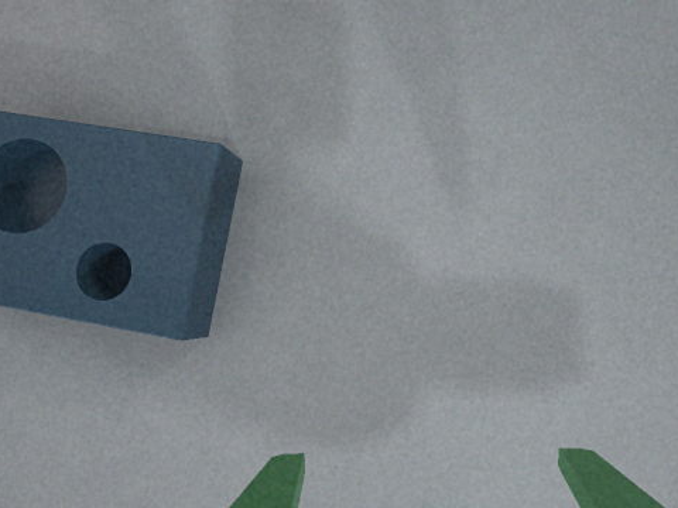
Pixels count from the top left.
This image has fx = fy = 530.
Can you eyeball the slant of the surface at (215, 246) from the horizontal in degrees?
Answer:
90
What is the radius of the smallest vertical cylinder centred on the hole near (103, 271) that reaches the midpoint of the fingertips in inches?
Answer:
3.6
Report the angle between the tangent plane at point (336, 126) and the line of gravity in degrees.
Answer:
90
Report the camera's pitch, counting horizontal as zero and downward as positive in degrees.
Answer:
79
